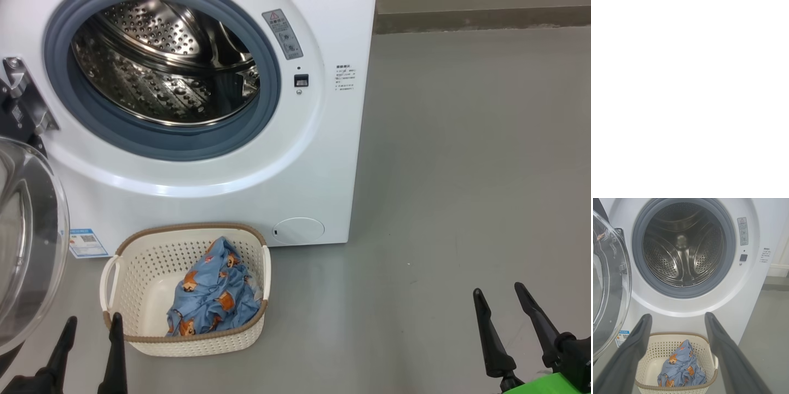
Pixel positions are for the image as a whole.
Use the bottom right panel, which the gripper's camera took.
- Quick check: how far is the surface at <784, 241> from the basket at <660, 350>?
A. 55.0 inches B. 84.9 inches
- A. 55.0 inches
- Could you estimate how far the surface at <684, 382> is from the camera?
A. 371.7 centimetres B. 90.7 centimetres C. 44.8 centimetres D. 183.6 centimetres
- C. 44.8 centimetres
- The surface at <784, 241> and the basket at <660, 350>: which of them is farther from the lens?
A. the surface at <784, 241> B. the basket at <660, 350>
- A. the surface at <784, 241>
